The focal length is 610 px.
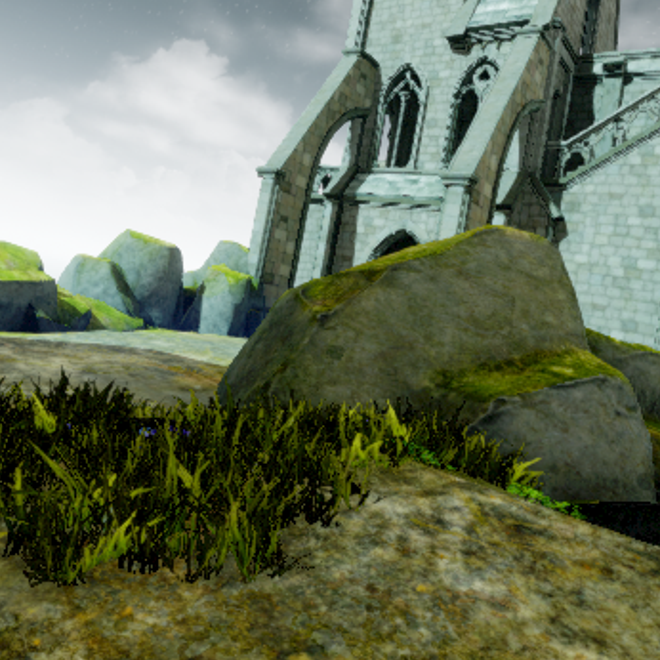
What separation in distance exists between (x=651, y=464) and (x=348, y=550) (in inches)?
245

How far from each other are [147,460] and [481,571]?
192 centimetres

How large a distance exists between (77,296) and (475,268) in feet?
35.7

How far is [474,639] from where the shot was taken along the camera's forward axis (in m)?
2.55

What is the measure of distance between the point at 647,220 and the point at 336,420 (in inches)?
733

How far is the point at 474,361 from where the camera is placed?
27.0 feet

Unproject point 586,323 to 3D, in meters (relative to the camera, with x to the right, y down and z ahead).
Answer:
(8.21, -0.37, 20.34)

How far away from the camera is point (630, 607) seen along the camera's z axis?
2.87 metres

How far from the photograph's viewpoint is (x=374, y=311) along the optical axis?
8231mm

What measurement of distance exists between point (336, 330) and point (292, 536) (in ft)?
16.0

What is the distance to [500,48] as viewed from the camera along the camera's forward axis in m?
21.6

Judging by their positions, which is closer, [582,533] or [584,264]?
[582,533]

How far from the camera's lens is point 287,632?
2.49 m

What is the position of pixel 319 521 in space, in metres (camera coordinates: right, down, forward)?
(-0.07, 0.97, 3.32)

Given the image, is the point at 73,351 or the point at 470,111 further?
the point at 470,111

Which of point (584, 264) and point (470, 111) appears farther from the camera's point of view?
point (470, 111)

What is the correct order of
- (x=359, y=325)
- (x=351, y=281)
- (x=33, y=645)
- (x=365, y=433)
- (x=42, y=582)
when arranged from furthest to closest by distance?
(x=351, y=281)
(x=359, y=325)
(x=365, y=433)
(x=42, y=582)
(x=33, y=645)

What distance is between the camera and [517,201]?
2039 centimetres

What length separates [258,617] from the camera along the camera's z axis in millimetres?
2561

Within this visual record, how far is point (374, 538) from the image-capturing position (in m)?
3.19

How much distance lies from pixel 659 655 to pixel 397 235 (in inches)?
818

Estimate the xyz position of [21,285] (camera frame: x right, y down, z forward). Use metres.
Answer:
(-6.53, -0.99, 12.52)

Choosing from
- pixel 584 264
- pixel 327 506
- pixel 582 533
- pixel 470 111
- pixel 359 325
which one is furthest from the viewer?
pixel 470 111
